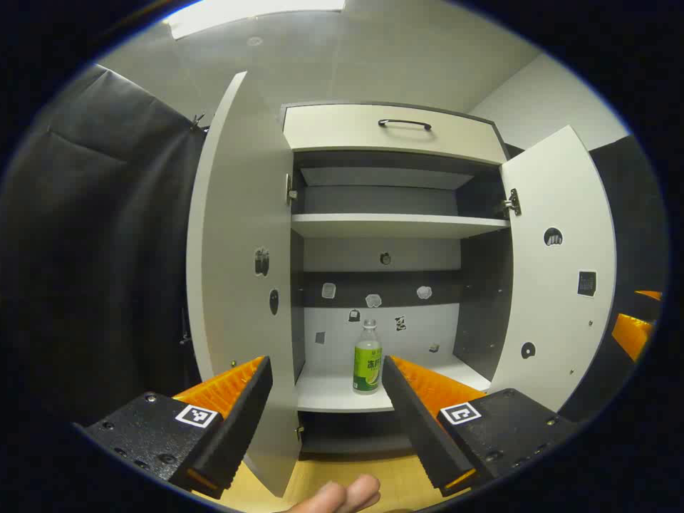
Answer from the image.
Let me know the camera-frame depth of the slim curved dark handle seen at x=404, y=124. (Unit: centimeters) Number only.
40.0
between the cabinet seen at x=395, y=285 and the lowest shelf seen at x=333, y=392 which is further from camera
cabinet
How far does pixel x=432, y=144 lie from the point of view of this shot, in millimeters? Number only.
399
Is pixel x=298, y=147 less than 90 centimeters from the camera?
yes
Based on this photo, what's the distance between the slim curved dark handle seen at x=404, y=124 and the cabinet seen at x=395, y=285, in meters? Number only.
0.474
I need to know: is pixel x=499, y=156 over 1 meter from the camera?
no
